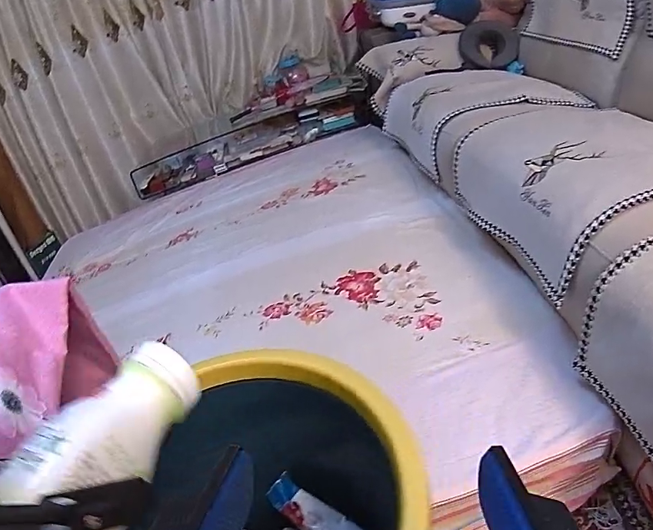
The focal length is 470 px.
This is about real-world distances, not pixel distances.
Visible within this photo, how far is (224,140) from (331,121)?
582 millimetres

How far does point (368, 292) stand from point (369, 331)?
15.0 centimetres

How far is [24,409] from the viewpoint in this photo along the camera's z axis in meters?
0.312

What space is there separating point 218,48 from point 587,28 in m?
1.968

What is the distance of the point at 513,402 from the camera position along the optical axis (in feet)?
2.508

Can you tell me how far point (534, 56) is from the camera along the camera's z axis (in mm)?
1594

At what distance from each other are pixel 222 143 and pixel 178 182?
1.016ft

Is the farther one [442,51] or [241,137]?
[241,137]

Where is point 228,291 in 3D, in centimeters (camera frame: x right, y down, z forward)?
(-28.7, 7.3, 137.1)

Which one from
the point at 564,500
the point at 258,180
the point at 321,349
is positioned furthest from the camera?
the point at 258,180

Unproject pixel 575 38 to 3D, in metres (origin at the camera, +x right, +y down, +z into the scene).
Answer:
(0.828, -0.826, 1.346)

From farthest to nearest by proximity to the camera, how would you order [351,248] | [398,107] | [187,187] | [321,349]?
[187,187], [398,107], [351,248], [321,349]

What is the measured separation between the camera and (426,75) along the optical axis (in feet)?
5.622

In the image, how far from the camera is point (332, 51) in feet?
8.419

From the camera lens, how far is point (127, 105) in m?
2.589

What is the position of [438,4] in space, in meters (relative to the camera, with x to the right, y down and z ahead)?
(0.462, -1.183, 1.847)

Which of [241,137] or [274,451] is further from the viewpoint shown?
[241,137]

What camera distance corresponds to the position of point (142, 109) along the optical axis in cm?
262.2

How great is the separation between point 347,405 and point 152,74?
2.792 m

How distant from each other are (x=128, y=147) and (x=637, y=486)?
289.8 centimetres

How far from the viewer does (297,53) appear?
2571 mm

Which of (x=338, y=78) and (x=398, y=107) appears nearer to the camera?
(x=398, y=107)

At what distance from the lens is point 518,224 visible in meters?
0.931
